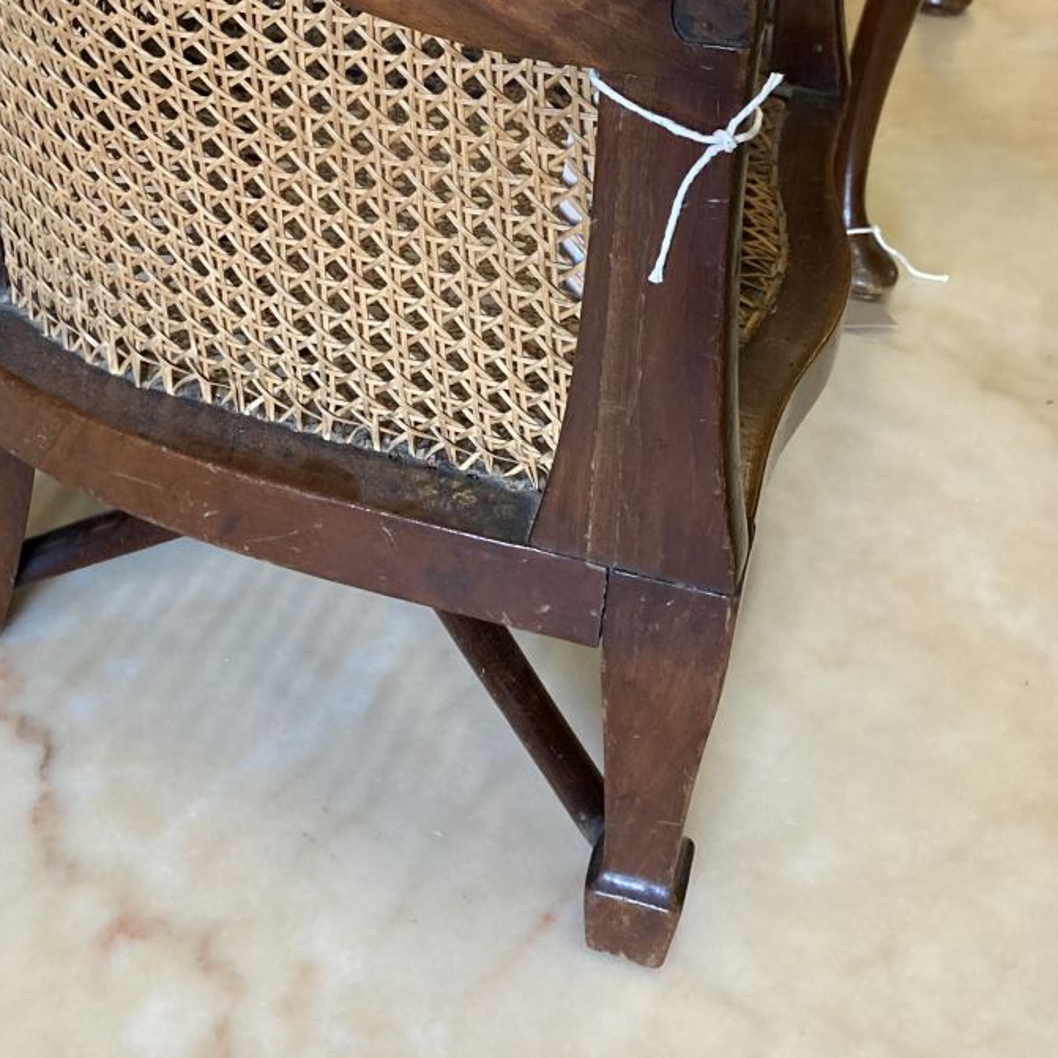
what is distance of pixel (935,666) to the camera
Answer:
The estimated depth of pixel (935,666) from the camera is 45.1 inches.
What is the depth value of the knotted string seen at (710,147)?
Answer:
The distance from the camera to the knotted string seen at (710,147) is 31.9 inches.
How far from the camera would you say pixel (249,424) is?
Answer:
The depth of pixel (249,424) is 38.0 inches.
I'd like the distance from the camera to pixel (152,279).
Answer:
Pixel (152,279) is at a depth of 38.1 inches.
